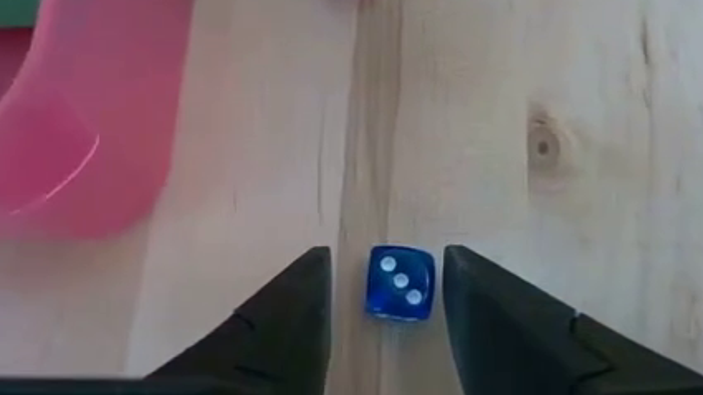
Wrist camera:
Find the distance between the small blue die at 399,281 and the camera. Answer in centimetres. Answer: 11.1
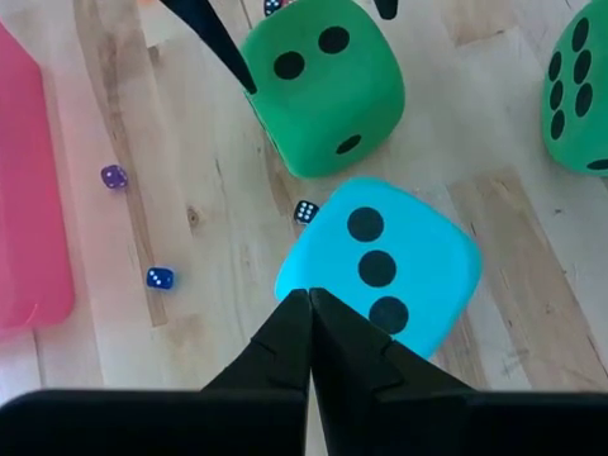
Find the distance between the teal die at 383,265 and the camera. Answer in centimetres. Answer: 19.0
